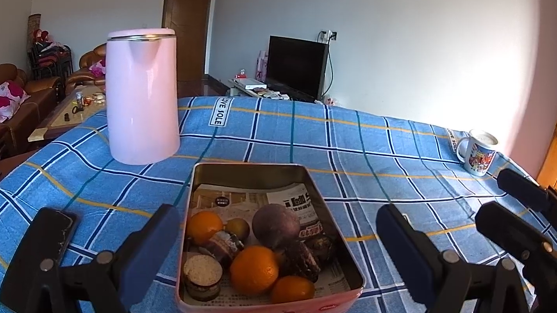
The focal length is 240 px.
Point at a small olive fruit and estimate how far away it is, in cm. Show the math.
Pixel: (238, 228)
Opposite edges: (227, 220), (249, 234)
Span in the image = √((249 - 227)² + (234 - 220)²) = 26 px
Actual span ≈ 2.7 cm
Distance from the camera = focal length · actual span / span in the image = 240 · 2.7 / 26 = 24.9 cm
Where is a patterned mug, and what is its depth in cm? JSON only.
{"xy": [477, 153], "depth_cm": 43.3}
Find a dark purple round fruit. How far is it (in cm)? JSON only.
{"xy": [277, 224], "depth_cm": 22.0}
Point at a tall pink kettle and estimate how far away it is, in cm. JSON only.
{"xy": [142, 96], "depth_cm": 31.5}
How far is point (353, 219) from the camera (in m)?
0.296
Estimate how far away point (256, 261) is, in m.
0.176
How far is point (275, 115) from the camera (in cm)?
51.0
